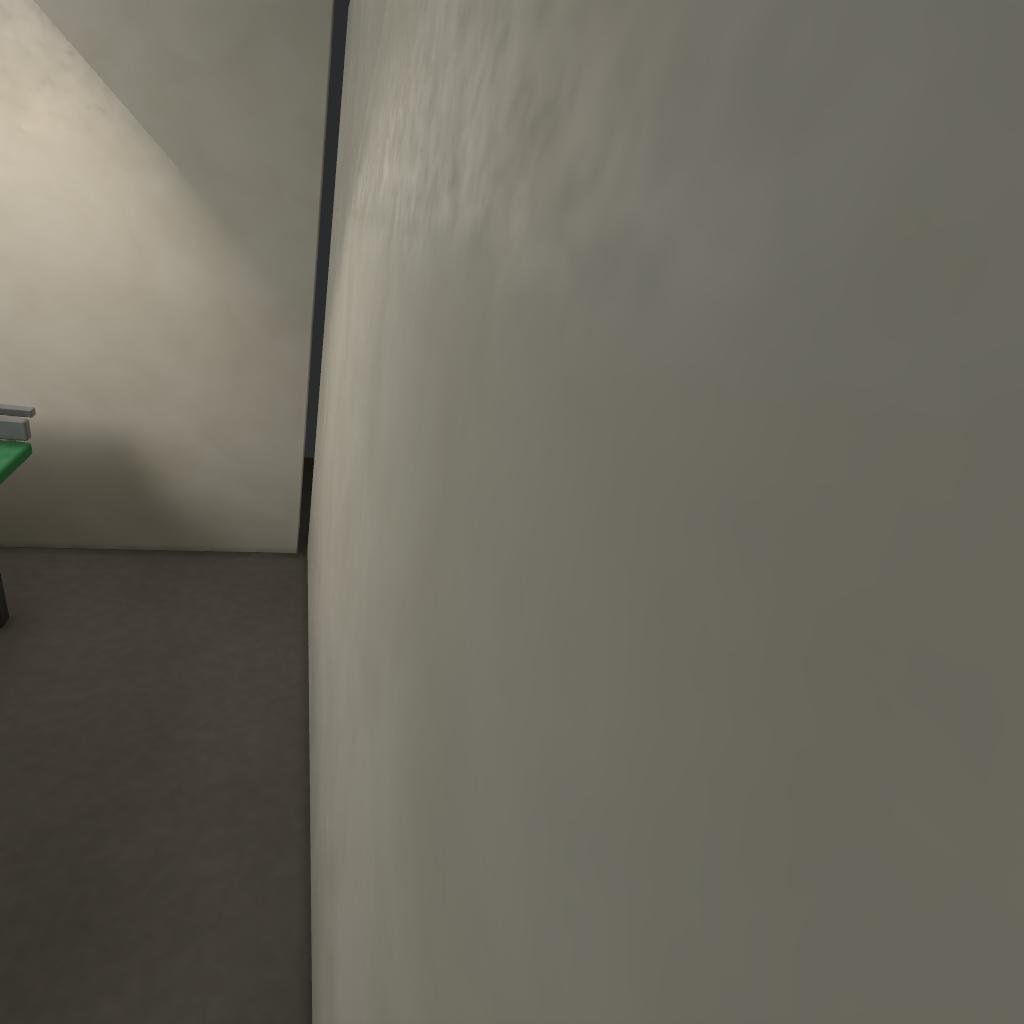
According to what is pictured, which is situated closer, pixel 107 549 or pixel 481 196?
pixel 481 196

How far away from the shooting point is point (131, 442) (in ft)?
8.29

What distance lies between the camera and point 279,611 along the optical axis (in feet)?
8.55

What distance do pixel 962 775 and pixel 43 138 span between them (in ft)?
9.50

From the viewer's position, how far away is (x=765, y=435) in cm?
15.2

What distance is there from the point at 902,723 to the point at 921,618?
2.2 centimetres

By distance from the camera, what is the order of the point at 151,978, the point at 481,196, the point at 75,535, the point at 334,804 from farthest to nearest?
the point at 75,535, the point at 151,978, the point at 334,804, the point at 481,196

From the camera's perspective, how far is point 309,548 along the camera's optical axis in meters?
2.86

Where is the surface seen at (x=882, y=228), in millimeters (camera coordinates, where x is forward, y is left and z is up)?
(124, -82, 63)

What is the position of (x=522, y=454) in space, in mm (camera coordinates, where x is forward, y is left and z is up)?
(309, -6, 32)

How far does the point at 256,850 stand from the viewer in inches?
65.30

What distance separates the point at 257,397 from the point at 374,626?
2.20 metres

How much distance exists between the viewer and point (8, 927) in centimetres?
137.4

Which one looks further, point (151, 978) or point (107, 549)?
point (107, 549)

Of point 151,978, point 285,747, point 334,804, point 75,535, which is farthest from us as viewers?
point 75,535

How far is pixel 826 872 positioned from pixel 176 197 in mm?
2778

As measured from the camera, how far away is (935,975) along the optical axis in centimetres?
10.7

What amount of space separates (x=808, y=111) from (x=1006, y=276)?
7.5cm

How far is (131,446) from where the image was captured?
2.54 meters

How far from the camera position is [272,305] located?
2439 millimetres

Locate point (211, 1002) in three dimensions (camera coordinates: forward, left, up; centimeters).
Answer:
(133.5, 71.9, -117.3)

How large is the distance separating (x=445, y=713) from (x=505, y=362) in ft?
0.86

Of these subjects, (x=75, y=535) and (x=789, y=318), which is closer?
(x=789, y=318)
